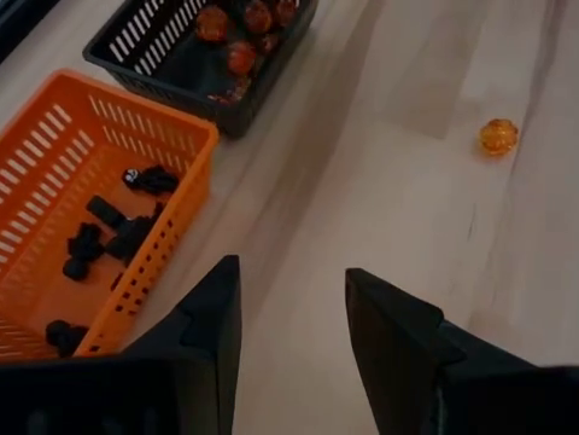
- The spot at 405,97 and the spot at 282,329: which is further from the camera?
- the spot at 405,97
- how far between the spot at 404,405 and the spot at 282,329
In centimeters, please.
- 15.3 centimetres
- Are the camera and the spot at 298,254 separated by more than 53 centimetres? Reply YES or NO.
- NO
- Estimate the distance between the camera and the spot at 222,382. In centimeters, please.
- 5.3 centimetres
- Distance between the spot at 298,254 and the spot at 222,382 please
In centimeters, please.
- 18.7 centimetres
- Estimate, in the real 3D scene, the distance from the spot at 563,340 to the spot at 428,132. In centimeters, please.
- 14.9 centimetres
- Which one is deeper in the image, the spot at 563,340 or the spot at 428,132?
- the spot at 428,132
